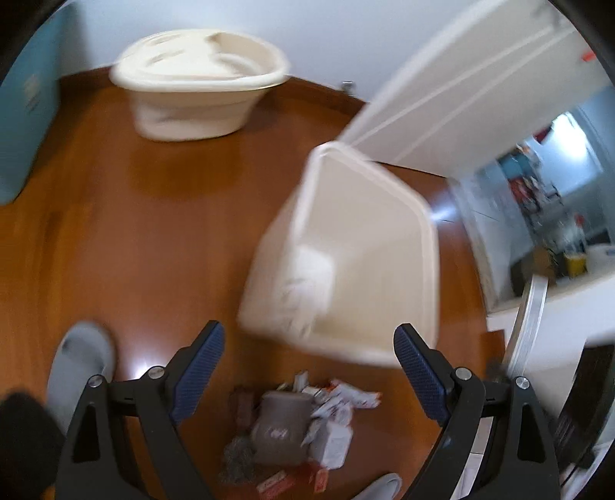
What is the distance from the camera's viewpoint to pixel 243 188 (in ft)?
1.550

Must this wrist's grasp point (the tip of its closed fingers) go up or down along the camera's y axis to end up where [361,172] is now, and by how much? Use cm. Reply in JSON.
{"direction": "up", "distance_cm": 14.3}

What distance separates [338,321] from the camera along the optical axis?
0.430 m

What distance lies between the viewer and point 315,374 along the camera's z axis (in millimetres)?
422

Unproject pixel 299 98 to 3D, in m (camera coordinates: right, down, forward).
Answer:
(-0.023, -0.540, 0.655)

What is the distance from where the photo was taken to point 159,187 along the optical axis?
0.383 m

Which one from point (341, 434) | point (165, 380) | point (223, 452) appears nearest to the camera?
point (165, 380)

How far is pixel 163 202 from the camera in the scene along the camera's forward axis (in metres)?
0.380

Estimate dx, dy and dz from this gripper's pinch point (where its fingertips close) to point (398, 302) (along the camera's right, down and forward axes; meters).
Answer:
(0.135, 0.026, 0.196)

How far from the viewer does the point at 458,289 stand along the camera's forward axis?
0.785 meters

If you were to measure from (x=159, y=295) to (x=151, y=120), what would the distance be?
13.37 inches

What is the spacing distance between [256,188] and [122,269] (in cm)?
31.9

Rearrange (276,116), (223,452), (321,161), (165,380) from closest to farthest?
1. (165,380)
2. (321,161)
3. (223,452)
4. (276,116)

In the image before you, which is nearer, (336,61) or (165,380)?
(165,380)

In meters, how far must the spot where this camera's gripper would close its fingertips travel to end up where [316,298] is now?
0.325

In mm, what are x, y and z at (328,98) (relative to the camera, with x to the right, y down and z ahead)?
(76, -555, 671)

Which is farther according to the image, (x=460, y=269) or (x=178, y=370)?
(x=460, y=269)

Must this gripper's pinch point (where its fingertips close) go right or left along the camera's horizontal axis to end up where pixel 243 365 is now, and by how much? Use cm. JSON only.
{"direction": "left", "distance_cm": 10.6}

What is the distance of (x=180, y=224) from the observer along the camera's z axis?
15.22 inches

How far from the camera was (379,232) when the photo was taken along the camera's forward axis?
0.375 meters

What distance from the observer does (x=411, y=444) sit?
47.5cm

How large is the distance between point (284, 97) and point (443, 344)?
3.155 feet

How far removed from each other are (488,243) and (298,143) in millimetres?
1270

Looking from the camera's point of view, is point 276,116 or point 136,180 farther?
point 276,116

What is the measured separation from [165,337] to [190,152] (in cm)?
38.0

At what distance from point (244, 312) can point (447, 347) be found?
668 mm

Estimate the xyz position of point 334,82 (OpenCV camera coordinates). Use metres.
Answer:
(0.095, -0.593, 0.624)
